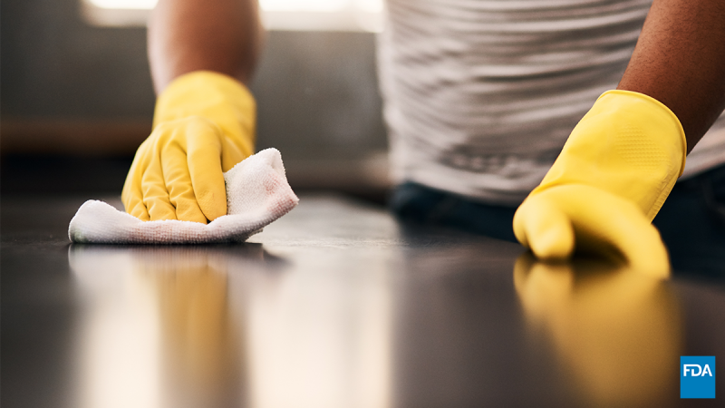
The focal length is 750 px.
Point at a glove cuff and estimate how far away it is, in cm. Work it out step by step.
Position in the image: (211, 105)
Edge pixels: (164, 89), (256, 121)
Span in pixels = √((256 − 164)² + (121 − 89)²) = 97 px
Actual span ≈ 12.0 cm
Distance = focal length × actual span ÷ span in pixels = 750 × 12.0 ÷ 97 = 92.8 cm
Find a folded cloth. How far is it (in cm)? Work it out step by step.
Position in the image: (238, 223)
Edge pixels: (72, 239), (291, 190)
Span in pixels = √((291 − 72)² + (239 − 190)²) = 224 px
Actual span ≈ 20.1 cm
Distance = focal length × actual span ÷ span in pixels = 750 × 20.1 ÷ 224 = 67.3 cm
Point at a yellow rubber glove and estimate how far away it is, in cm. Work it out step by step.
Position in the image: (608, 185)
Edge pixels: (557, 259), (662, 105)
Span in pixels = √((662 − 557)² + (259 − 105)²) = 186 px
Actual span ≈ 16.5 cm
Distance = focal length × actual span ÷ span in pixels = 750 × 16.5 ÷ 186 = 66.5 cm
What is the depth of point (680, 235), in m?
0.909
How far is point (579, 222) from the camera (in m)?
0.627
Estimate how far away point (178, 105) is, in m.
0.908
